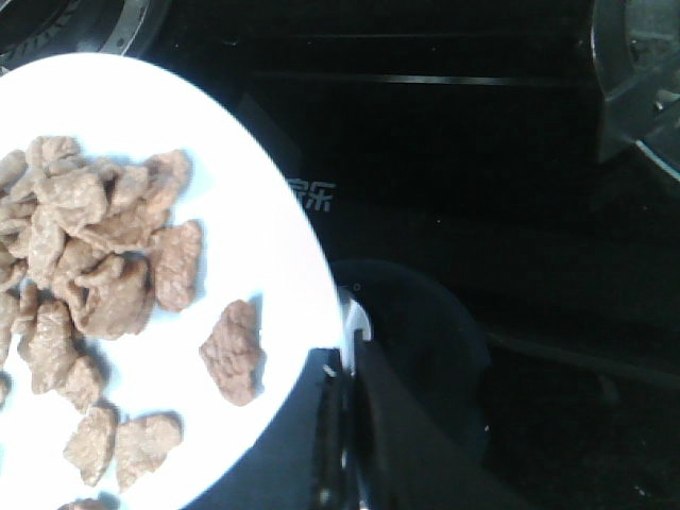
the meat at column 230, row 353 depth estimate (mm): 136
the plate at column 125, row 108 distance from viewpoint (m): 0.137
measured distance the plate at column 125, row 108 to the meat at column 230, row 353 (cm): 6.9
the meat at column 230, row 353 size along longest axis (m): 0.025
